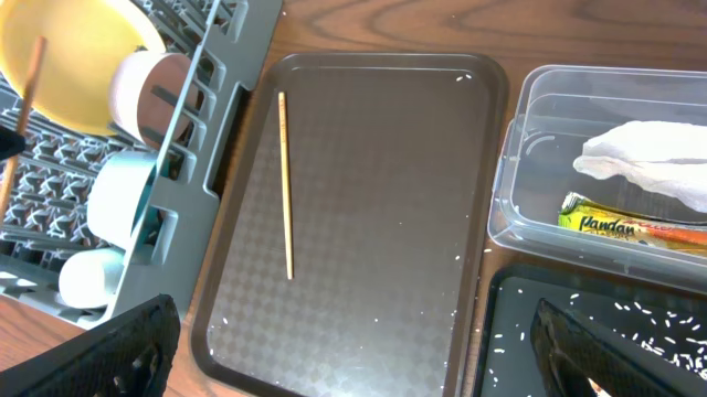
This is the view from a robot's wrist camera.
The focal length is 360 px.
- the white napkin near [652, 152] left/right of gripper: right
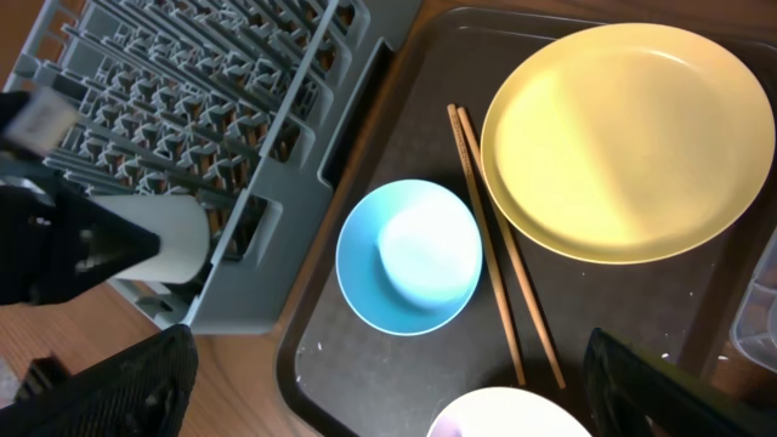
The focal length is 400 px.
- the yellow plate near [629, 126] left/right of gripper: right
